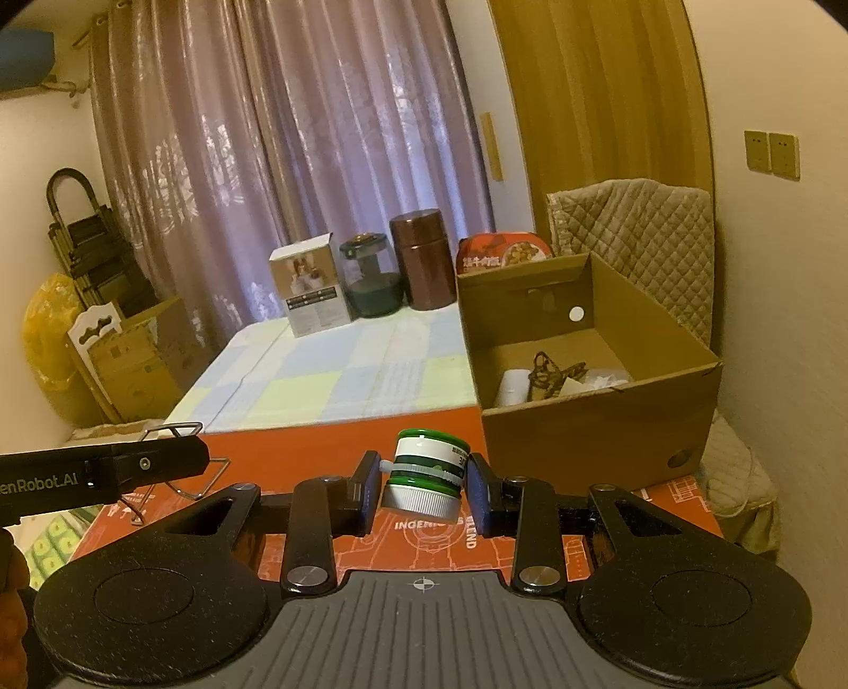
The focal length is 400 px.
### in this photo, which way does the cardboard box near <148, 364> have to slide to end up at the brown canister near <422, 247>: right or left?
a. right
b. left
a.

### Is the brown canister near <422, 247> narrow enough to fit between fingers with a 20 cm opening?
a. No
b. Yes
b.

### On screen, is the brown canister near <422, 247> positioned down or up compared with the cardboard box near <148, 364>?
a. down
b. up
b.

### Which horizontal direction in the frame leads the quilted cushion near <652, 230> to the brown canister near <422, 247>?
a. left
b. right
a.

